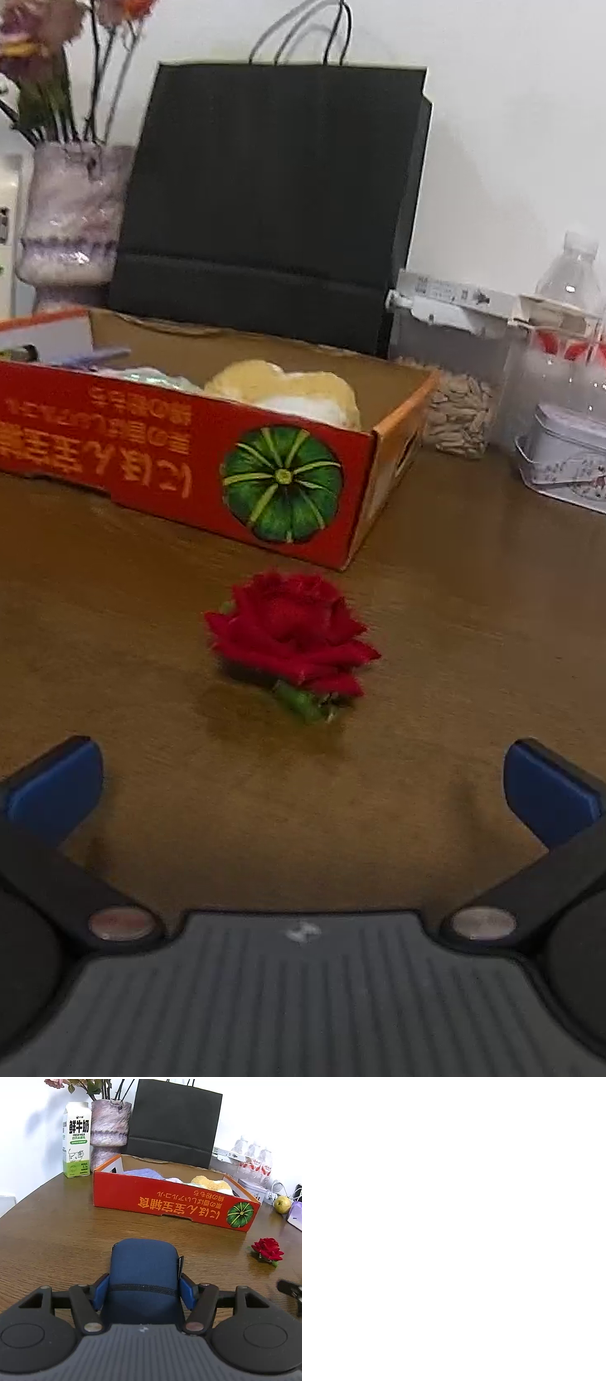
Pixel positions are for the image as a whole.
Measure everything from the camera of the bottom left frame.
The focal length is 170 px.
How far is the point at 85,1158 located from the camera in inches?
18.10

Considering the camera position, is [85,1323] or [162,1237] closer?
[85,1323]

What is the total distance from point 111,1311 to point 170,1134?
488 mm

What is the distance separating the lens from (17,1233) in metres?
0.22

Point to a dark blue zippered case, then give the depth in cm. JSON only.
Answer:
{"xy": [144, 1264], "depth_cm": 14.6}

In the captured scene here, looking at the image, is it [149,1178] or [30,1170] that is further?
[30,1170]

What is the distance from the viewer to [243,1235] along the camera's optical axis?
0.32 meters

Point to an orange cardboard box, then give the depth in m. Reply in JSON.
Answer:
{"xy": [168, 1204], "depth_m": 0.311}

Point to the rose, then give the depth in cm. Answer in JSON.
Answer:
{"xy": [267, 1251], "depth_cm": 23.9}

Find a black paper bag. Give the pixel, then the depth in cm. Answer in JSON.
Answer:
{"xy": [173, 1123], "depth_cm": 43.4}

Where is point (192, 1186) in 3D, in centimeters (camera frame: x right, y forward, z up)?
(7.3, 28.8, 7.5)

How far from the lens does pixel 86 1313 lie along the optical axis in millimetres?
66

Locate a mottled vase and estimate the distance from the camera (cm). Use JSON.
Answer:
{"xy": [109, 1127], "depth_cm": 42.4}

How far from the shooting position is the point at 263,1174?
0.56 meters

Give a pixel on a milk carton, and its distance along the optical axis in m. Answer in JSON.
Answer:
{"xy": [76, 1140], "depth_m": 0.413}

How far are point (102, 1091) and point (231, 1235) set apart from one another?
0.50 metres

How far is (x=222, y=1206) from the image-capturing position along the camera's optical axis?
0.999 feet

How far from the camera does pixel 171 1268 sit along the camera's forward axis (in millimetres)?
149

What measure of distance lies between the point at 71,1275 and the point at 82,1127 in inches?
16.58

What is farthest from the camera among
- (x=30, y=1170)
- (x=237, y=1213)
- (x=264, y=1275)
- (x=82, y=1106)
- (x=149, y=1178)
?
(x=30, y=1170)

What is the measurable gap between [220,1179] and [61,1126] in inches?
23.88

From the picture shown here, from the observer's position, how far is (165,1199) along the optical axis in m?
0.30

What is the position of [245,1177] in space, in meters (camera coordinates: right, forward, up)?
(0.365, 0.573, 0.203)
